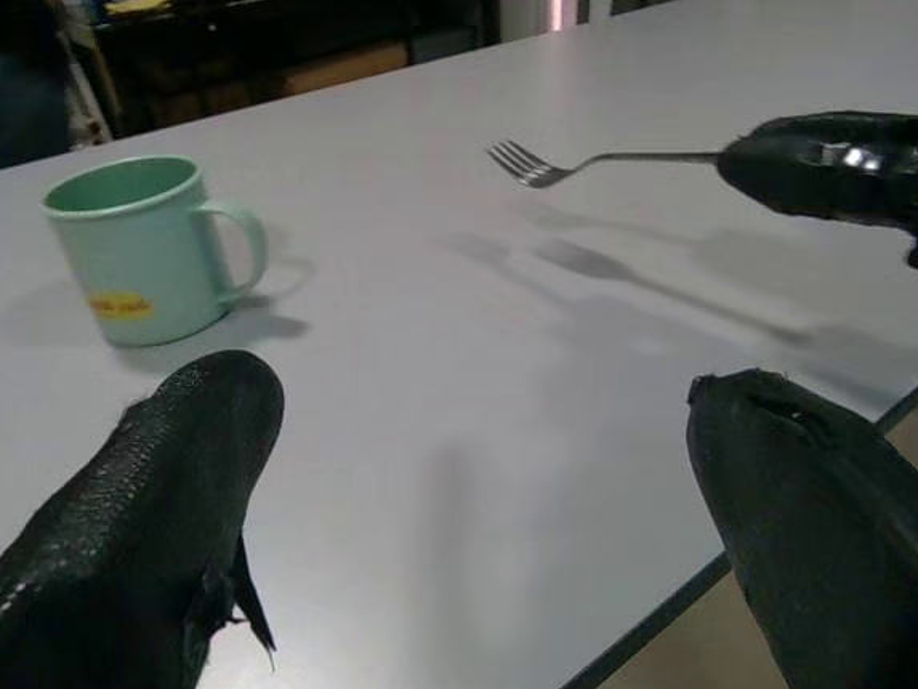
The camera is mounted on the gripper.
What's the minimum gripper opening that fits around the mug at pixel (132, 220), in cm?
8.8
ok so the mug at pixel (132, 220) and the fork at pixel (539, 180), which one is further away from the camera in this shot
fork
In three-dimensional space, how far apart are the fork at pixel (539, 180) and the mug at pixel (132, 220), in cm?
25.8
